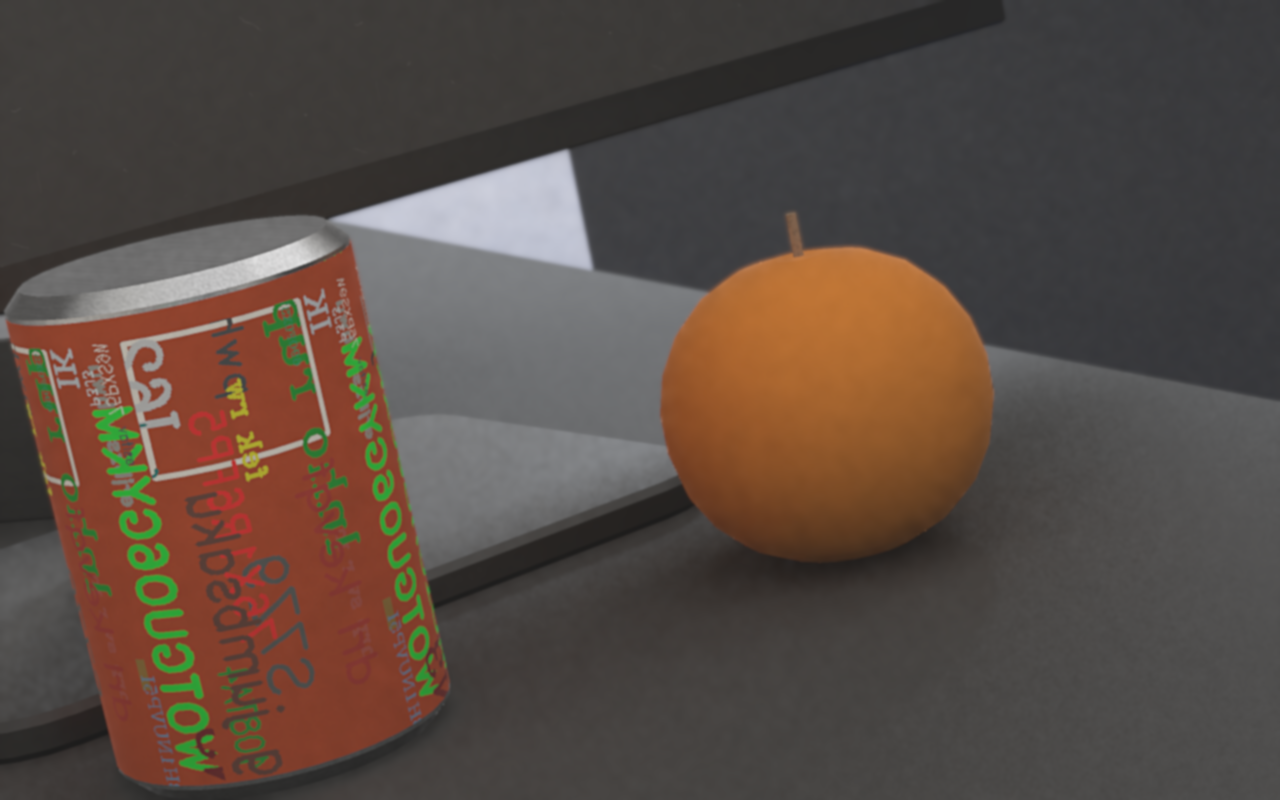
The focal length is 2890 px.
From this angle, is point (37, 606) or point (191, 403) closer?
point (191, 403)

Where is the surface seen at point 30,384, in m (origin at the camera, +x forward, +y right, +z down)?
(0.596, -0.126, -0.003)

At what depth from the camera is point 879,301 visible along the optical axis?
0.654 meters

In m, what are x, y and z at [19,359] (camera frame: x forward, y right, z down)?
(0.598, -0.128, -0.008)

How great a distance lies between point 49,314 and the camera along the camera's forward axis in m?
0.584

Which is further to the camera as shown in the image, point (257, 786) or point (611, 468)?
point (611, 468)

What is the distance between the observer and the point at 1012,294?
4.615 feet

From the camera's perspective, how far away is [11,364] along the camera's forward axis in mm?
881

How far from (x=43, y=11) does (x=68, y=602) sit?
15.2 cm

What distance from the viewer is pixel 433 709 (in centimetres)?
61.8

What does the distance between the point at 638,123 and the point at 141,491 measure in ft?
0.932

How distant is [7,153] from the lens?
0.723 metres

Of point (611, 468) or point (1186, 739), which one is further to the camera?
point (611, 468)

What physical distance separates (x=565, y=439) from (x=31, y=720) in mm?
209

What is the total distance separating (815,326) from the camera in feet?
2.128

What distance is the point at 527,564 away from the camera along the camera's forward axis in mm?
724

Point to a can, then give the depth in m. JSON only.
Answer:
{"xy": [231, 506], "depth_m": 0.585}

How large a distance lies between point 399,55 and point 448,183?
38mm
